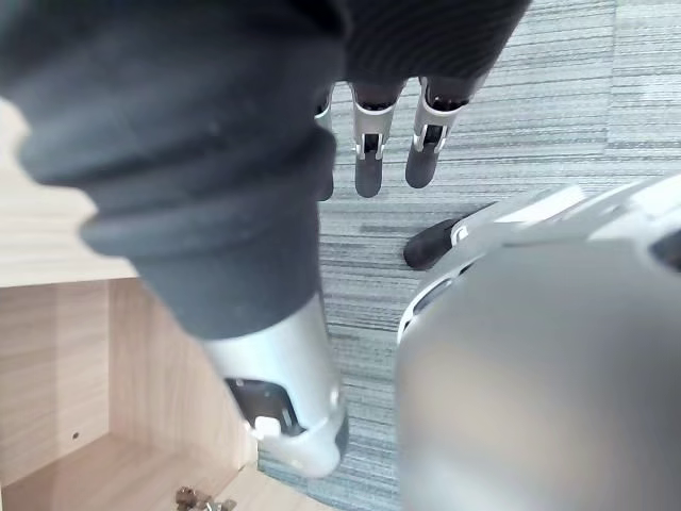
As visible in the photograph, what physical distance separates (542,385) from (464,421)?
27mm

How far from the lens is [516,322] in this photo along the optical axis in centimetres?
11.4

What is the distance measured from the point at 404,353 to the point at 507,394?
4.4 cm

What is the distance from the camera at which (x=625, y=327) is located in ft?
0.310

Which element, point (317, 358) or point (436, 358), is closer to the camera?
point (317, 358)

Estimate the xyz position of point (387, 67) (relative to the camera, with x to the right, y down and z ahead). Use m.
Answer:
(0.011, -0.038, 0.062)

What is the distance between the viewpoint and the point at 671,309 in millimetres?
90

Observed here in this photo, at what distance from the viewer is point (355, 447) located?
65.6 centimetres

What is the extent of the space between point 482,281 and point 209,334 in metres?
0.116

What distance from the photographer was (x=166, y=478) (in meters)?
0.609

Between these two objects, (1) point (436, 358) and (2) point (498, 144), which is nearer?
(1) point (436, 358)

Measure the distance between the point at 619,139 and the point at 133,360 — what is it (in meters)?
0.996

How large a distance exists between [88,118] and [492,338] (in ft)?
0.404

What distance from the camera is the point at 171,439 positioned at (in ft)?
2.280

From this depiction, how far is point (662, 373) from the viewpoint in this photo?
84mm

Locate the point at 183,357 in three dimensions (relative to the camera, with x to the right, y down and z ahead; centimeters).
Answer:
(-30.7, 18.9, 68.1)

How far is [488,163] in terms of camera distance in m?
0.548

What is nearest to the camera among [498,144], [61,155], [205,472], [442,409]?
[61,155]

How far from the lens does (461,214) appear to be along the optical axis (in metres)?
0.568

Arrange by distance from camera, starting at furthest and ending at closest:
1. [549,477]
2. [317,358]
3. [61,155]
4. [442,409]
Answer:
[442,409] → [549,477] → [317,358] → [61,155]

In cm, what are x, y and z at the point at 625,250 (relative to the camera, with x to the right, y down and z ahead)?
(10.1, -0.6, 10.9)

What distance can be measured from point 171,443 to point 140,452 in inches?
2.38

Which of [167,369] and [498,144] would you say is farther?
[167,369]
